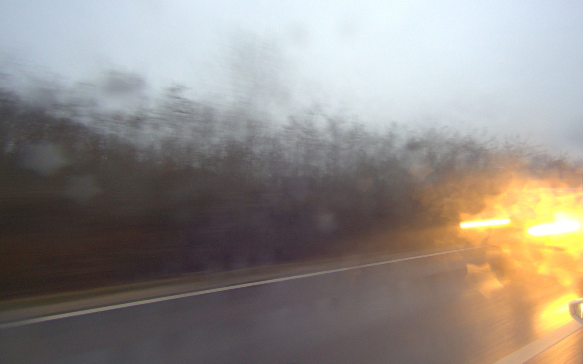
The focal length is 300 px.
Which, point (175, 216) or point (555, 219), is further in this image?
point (175, 216)

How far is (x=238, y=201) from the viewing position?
9.30 m

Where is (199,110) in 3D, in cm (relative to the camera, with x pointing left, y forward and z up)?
(289, 921, 219)

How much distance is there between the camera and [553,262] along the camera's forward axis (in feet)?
21.9

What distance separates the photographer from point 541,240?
6893 millimetres

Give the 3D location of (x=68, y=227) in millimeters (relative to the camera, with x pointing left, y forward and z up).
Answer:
(5527, 7349, -1037)

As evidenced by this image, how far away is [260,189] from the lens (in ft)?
33.6

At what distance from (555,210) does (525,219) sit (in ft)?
2.01

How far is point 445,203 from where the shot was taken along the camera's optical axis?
1561 centimetres

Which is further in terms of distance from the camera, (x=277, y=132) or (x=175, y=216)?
(x=277, y=132)

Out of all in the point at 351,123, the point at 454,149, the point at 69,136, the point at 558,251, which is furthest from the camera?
the point at 454,149

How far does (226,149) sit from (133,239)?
3.57m

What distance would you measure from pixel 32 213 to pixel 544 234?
12050mm

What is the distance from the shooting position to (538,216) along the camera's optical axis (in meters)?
7.04

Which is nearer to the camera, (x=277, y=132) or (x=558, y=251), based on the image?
(x=558, y=251)

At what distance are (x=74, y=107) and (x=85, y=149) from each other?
246 cm

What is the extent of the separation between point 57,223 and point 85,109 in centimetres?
1311

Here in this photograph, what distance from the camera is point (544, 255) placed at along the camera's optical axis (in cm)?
684

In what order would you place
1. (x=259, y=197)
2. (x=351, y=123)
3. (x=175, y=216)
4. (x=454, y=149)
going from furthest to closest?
(x=454, y=149) → (x=351, y=123) → (x=259, y=197) → (x=175, y=216)

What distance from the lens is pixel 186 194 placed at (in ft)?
30.3

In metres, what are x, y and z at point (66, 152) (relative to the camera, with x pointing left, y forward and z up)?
(12.10, 15.90, 1.61)

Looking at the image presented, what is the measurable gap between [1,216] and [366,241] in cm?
1125

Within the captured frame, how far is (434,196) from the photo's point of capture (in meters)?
15.9
